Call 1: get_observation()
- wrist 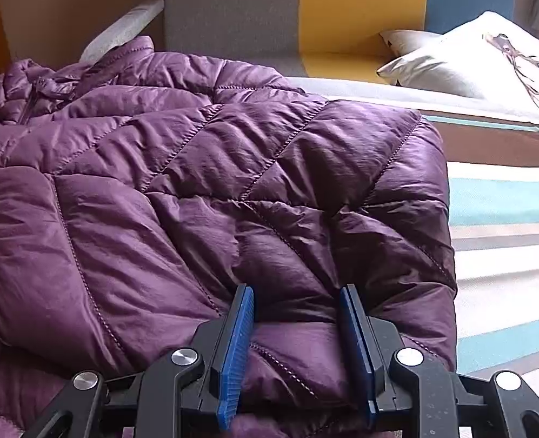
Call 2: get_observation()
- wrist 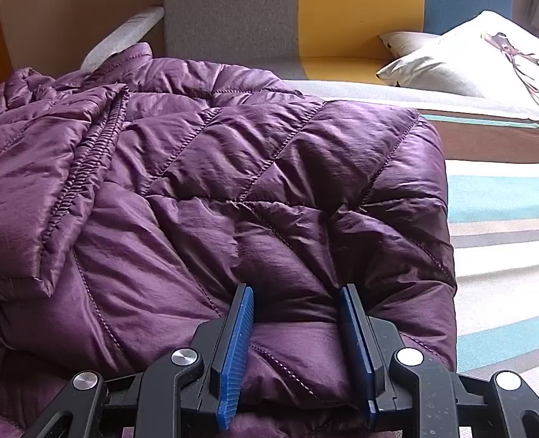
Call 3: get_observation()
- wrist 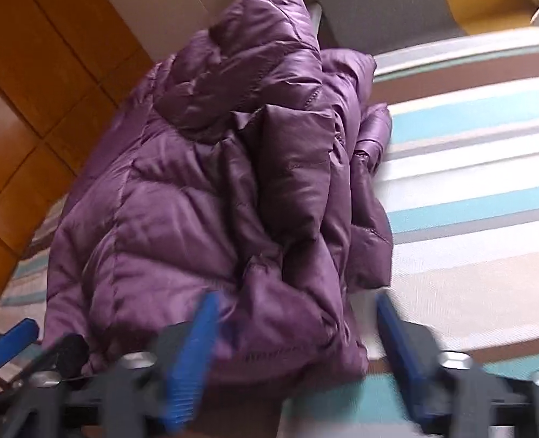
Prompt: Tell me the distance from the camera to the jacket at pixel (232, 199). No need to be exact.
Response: 0.14 meters.

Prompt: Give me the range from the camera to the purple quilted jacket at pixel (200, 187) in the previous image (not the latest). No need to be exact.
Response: 0.13 meters.

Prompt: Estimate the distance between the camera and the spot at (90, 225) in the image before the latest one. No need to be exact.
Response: 0.12 meters.

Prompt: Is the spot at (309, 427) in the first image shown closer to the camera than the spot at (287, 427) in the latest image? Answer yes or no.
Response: Yes.

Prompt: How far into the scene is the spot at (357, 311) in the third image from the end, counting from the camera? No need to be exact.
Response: 0.09 meters.

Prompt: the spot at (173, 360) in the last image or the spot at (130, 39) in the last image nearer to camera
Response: The spot at (173, 360) in the last image.

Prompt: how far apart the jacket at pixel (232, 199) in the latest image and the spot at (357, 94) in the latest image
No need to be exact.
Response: 0.09 meters.

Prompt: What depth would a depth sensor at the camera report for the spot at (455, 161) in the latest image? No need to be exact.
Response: 0.18 meters.

